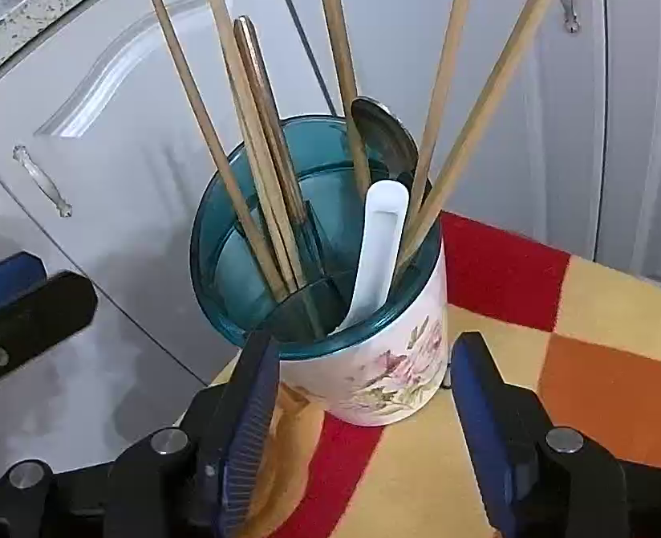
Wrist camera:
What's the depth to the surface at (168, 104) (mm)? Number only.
573
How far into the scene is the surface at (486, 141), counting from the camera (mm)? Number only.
649
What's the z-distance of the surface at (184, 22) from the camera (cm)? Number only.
54
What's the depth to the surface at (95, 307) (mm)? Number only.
142
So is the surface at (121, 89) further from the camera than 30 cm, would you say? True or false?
true
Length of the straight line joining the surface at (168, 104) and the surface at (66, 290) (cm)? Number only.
50
